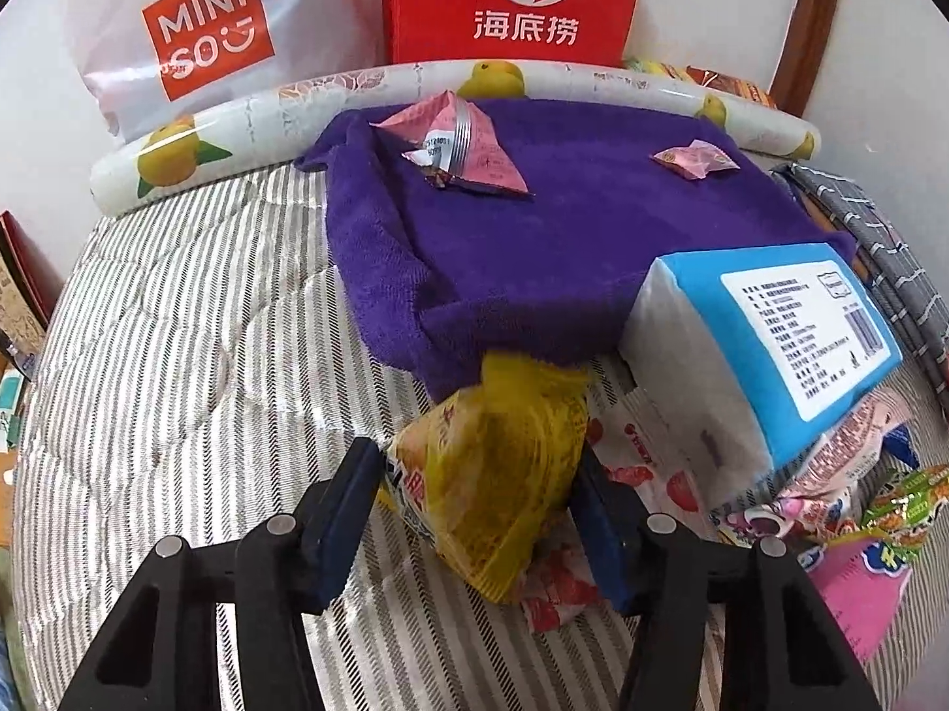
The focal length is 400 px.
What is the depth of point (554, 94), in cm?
27.3
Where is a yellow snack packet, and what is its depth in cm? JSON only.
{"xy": [478, 472], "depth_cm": 9.3}
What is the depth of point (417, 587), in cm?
11.8
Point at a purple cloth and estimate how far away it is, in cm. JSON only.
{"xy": [554, 275], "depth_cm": 20.2}
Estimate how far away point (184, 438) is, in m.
0.140
